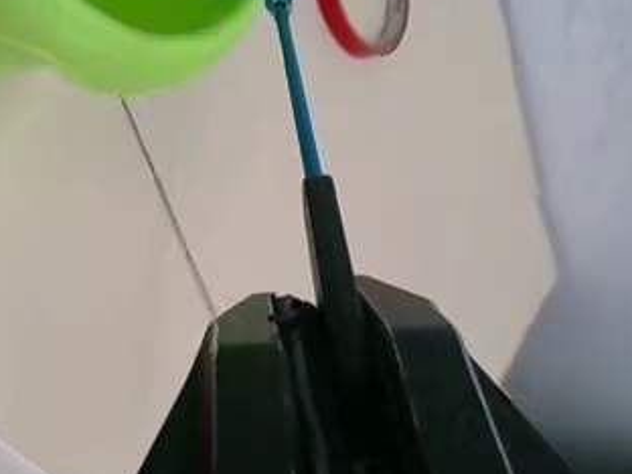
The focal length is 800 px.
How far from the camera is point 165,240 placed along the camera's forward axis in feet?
1.052

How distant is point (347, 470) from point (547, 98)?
0.637 m

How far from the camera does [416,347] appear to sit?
0.071 meters

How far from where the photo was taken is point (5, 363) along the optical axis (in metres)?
0.248

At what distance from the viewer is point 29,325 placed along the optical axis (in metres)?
0.257

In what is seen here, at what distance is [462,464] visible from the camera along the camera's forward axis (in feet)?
0.197

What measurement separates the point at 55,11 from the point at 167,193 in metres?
0.160

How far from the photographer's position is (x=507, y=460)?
0.201ft

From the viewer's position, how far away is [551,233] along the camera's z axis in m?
0.727

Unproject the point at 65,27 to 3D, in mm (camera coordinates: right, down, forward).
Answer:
(-53, -44, 167)

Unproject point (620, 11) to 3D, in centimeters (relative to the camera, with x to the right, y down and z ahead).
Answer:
(22.0, -16.3, 60.2)

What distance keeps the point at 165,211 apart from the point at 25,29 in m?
0.160

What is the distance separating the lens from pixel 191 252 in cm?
33.3

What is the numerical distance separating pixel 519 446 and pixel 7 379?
0.221 metres

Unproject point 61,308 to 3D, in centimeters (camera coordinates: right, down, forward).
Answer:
(-8.9, 2.5, 27.1)

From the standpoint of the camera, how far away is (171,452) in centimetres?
6.4
